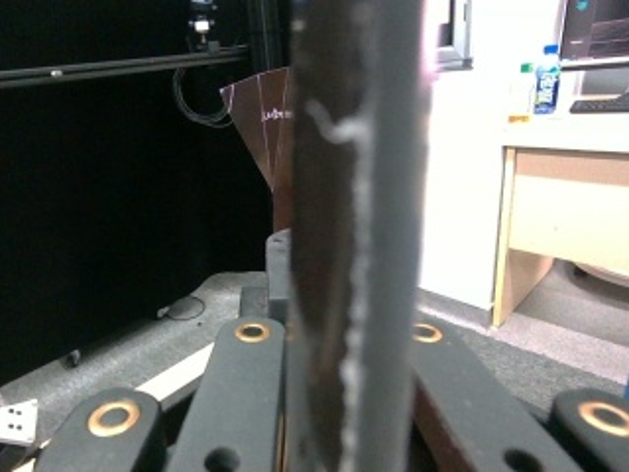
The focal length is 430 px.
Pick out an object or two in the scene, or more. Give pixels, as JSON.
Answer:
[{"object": "book", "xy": [356, 227]}]

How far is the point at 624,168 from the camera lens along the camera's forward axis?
1197mm

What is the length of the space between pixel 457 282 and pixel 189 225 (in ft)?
3.425

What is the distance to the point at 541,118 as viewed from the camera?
1.367 metres

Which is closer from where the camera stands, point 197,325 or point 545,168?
point 545,168

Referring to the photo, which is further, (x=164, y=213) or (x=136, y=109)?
(x=164, y=213)

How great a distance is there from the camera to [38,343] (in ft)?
4.299

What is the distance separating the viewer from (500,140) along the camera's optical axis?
1.372 metres

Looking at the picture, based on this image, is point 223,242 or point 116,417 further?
point 223,242

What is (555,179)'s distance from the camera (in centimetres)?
131.9

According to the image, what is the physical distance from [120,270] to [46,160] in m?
0.461

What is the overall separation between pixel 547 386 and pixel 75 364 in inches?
61.93

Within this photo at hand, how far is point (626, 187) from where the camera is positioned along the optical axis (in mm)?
1211

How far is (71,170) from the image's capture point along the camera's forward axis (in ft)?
4.091

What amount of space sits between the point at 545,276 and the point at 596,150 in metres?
0.826

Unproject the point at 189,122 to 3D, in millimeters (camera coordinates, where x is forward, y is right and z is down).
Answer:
(1523, -457, -413)

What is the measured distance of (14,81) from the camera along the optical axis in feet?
3.315

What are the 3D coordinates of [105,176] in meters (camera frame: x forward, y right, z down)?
(1.336, -0.685, -0.196)
